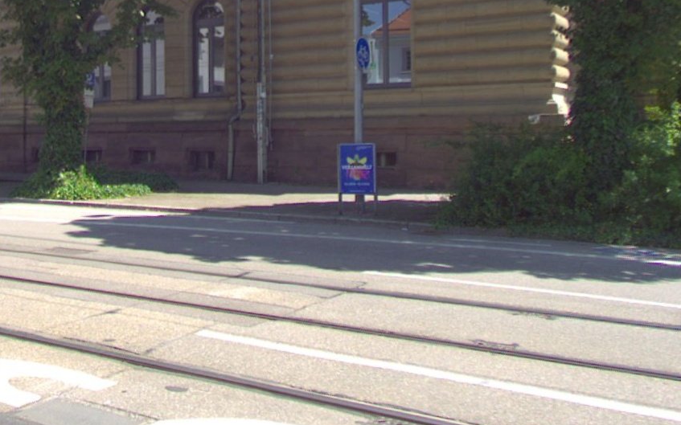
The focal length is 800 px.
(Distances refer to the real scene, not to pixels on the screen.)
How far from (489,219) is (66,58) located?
10350 millimetres

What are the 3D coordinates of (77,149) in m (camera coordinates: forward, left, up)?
(18.52, 6.25, 1.39)

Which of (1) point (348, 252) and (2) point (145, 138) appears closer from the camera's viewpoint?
(1) point (348, 252)

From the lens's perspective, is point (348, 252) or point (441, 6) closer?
point (348, 252)

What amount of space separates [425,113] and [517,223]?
7394mm

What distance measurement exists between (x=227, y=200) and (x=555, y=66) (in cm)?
785

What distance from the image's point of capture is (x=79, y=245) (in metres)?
10.7

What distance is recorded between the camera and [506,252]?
11.2m

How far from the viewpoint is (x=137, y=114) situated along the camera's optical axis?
2448 cm

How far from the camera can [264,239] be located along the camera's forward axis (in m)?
12.0

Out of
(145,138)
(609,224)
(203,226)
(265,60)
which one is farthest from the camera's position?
(145,138)

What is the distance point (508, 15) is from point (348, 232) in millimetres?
8372

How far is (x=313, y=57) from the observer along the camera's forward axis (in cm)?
2124

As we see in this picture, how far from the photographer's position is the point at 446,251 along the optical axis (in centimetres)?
1103

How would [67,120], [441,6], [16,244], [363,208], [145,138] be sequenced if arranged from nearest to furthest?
[16,244]
[363,208]
[67,120]
[441,6]
[145,138]

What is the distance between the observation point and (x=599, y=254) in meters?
11.1

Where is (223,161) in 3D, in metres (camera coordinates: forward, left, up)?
(22.81, 3.29, 1.36)

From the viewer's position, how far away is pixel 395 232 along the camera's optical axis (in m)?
13.5

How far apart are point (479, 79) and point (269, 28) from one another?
569 centimetres

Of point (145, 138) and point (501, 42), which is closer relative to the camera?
point (501, 42)

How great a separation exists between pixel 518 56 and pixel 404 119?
297 centimetres

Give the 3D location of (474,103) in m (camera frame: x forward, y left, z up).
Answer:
(19.70, -3.06, 2.52)

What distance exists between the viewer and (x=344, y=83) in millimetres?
21015
